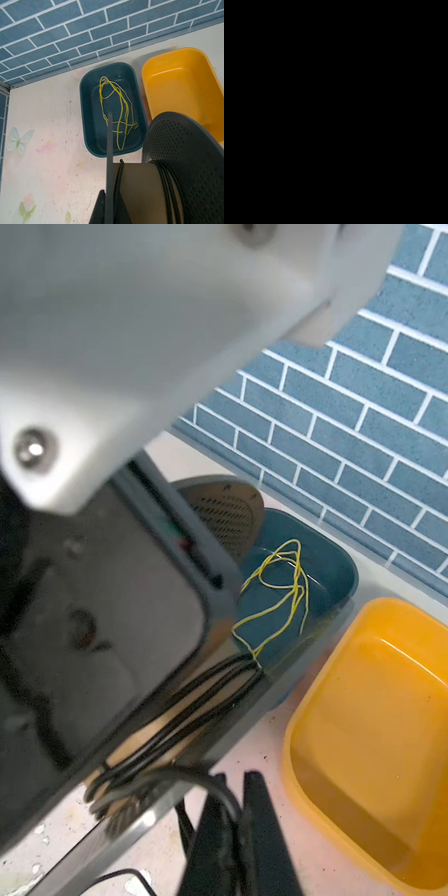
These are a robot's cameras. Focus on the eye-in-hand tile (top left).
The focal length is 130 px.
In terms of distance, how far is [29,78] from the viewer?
55.5 centimetres

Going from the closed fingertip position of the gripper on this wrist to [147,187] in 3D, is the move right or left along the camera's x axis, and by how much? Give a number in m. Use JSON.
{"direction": "right", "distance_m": 0.035}

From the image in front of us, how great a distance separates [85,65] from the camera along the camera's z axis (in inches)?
19.94

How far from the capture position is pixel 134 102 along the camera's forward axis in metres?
0.387

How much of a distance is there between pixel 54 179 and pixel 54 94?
11.06 inches

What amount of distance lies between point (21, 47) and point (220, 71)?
622 mm

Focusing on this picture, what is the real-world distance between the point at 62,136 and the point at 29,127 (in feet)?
0.477

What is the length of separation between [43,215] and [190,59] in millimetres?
591

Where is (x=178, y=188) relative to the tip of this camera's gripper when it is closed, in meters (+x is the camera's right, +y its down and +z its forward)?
(0.061, 0.004, 0.015)

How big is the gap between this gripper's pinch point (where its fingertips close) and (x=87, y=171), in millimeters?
295

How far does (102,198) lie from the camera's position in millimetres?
77

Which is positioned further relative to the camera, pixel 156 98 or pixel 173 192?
pixel 156 98

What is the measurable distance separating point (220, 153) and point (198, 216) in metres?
0.046

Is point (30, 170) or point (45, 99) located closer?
point (30, 170)

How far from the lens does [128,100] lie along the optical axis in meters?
0.399

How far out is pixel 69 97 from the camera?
1.497 feet

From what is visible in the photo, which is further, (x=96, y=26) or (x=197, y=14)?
(x=197, y=14)

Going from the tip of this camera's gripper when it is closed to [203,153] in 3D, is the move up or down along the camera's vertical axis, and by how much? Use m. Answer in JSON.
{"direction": "up", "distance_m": 0.032}

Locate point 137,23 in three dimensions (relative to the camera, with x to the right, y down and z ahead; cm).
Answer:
(8.1, -26.3, 42.8)

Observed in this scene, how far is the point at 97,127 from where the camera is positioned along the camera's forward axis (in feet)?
1.274

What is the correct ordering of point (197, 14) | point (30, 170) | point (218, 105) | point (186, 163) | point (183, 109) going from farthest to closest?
point (197, 14) → point (30, 170) → point (183, 109) → point (218, 105) → point (186, 163)

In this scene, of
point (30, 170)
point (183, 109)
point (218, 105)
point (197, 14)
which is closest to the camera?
point (218, 105)

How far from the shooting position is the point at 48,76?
519 mm

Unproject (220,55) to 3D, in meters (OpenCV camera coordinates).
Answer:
(0.323, -0.156, 0.398)

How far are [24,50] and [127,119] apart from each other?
1.354 ft

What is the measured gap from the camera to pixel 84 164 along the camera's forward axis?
1.198 ft

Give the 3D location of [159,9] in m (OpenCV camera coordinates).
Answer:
(0.140, -0.283, 0.405)
